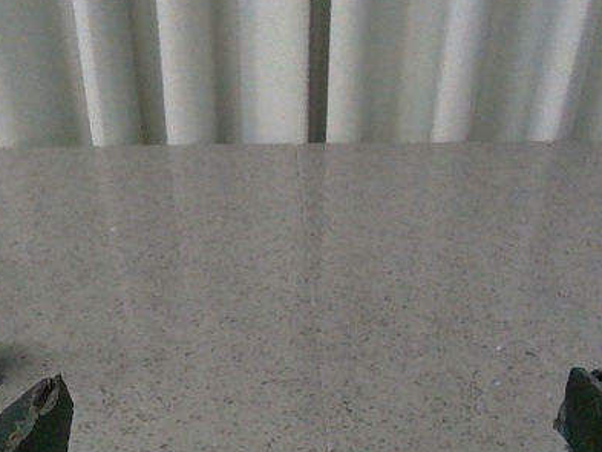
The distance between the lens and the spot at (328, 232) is 48.5 centimetres.
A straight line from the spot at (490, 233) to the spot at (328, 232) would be 12.7 centimetres long.
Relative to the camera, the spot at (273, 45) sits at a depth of 63.7 centimetres.
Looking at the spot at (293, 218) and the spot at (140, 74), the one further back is the spot at (140, 74).
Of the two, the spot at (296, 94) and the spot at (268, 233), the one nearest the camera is the spot at (268, 233).
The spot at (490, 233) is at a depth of 49.2 centimetres.
